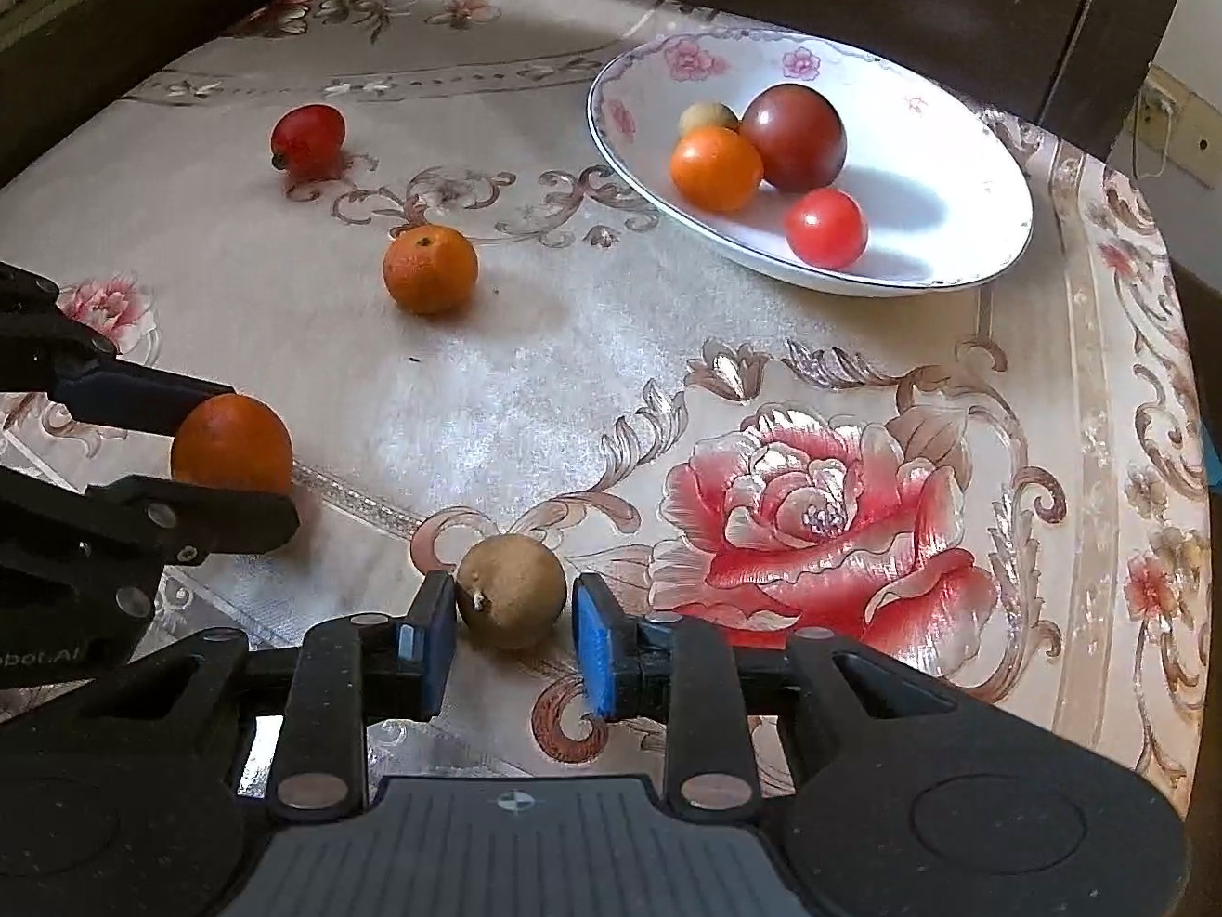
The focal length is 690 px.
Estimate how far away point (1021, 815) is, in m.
0.043
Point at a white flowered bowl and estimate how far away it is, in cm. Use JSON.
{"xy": [961, 251], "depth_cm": 21.8}
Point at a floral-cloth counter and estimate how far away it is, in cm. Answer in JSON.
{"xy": [840, 361], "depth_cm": 21.2}
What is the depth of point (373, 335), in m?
0.228
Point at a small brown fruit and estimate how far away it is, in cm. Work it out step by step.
Location: (511, 593)
Edges: (485, 645), (532, 537)
Apparent size = √((532 - 485)² + (645 - 537)²) = 118 px
True size ≈ 2.4 cm
Distance = focal length · true size / apparent size = 690 · 2.4 / 118 = 14.0 cm
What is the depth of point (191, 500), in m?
0.143
